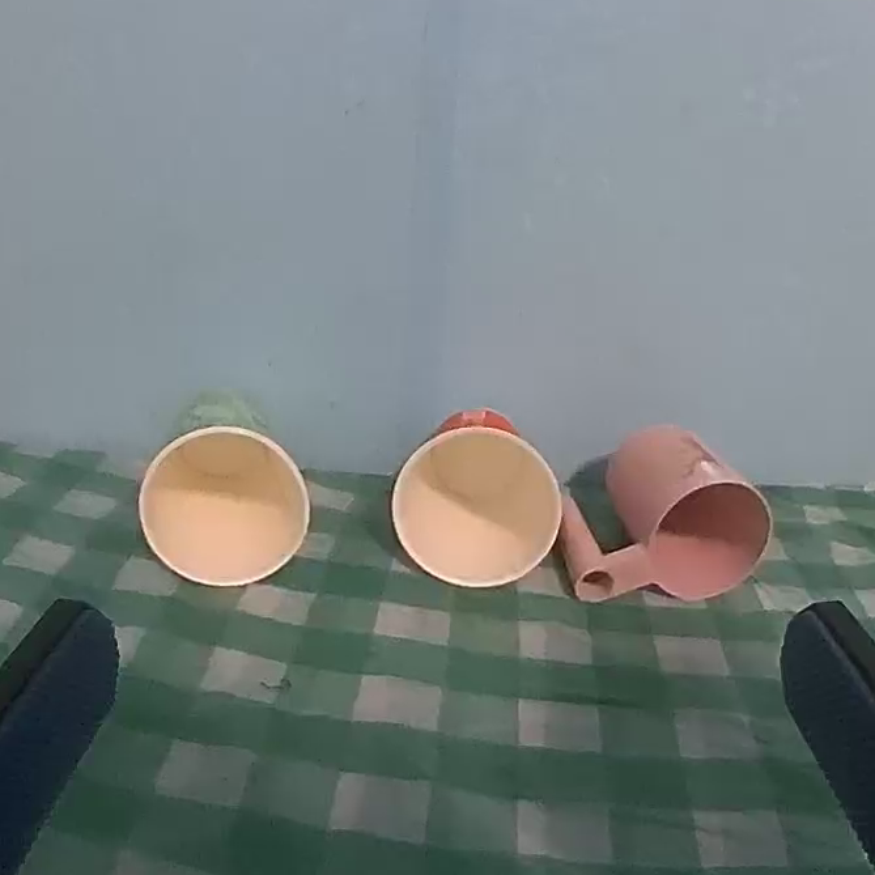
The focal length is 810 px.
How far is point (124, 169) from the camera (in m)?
0.469
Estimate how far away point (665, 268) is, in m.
0.504
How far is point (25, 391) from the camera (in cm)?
51.3
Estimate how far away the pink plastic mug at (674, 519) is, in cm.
43.1
